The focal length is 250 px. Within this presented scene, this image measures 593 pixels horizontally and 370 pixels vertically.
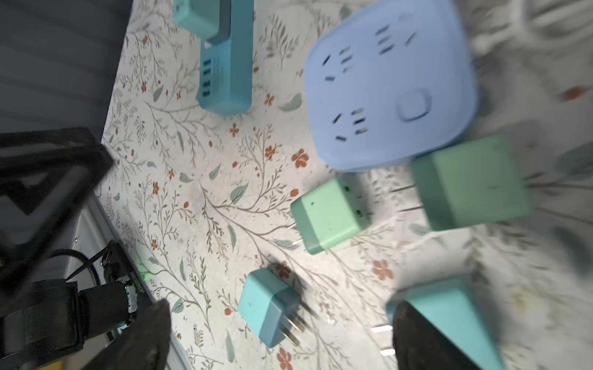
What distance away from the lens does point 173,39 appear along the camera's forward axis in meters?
0.343

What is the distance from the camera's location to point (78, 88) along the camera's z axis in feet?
1.475

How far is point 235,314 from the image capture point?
0.265m

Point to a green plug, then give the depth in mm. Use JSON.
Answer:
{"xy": [332, 213], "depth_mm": 179}

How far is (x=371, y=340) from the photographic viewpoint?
190 mm

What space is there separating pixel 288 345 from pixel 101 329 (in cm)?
28.6

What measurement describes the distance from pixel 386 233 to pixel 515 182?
78mm

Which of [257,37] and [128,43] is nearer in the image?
[257,37]

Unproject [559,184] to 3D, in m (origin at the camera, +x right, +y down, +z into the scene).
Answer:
(0.136, -0.001, 0.138)

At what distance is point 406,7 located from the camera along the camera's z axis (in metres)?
0.150

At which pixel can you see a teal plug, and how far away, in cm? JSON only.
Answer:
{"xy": [268, 310], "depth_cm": 20.7}

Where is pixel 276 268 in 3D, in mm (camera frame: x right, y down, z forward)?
(-20, 73, 237)

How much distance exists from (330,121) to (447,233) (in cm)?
10.2

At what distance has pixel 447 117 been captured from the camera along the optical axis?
0.139 meters

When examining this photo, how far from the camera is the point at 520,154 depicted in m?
0.146

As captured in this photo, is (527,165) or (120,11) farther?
(120,11)

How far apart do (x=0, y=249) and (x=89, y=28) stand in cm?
49.4

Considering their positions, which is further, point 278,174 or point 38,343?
point 38,343

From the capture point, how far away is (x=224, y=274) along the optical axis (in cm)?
27.5

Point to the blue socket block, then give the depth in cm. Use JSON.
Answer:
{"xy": [393, 75], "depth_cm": 15.3}
